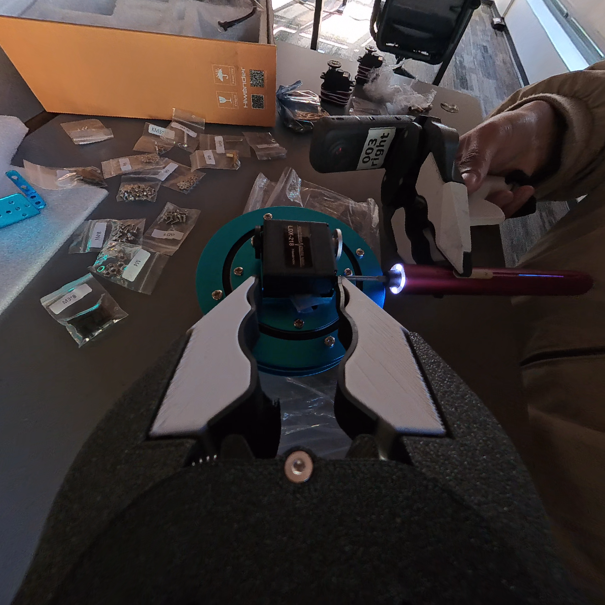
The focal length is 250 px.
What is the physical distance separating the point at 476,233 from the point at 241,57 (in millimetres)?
348

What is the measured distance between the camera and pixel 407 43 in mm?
1651

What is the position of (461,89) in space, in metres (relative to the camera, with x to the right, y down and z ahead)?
(1.478, -1.981, 2.355)

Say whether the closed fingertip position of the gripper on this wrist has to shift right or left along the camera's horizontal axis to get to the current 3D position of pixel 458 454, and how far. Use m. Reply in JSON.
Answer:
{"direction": "right", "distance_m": 0.035}

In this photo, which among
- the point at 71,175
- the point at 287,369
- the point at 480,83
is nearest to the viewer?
the point at 287,369

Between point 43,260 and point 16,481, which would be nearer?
point 16,481

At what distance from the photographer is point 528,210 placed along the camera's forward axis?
0.797 feet

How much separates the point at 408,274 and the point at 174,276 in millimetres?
199

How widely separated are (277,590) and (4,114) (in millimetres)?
523

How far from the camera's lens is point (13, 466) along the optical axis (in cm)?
15.9

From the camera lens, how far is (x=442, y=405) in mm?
68

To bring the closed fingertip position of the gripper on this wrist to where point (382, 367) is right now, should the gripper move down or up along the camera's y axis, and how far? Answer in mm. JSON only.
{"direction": "down", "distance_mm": 35}

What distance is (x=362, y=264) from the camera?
17.5 cm

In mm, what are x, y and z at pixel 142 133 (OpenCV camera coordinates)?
(-203, -215, 323)

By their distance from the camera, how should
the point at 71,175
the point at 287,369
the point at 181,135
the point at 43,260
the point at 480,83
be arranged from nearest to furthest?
the point at 287,369, the point at 43,260, the point at 71,175, the point at 181,135, the point at 480,83

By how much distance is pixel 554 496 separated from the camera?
0.19 m

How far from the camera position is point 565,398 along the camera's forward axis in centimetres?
20.3

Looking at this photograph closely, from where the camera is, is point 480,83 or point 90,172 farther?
point 480,83

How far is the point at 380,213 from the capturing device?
0.31 m

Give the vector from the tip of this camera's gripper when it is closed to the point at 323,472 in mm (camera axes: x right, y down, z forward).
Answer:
(4, 48, -102)

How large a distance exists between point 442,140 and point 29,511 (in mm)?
358

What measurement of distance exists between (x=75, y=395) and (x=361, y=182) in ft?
1.19

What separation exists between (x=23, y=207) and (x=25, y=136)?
141 mm

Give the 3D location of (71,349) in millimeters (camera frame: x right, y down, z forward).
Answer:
(-177, 36, 194)

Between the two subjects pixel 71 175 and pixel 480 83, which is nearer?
pixel 71 175

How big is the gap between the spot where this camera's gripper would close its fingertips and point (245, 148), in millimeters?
272

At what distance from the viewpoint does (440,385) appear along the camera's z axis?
2.89 inches
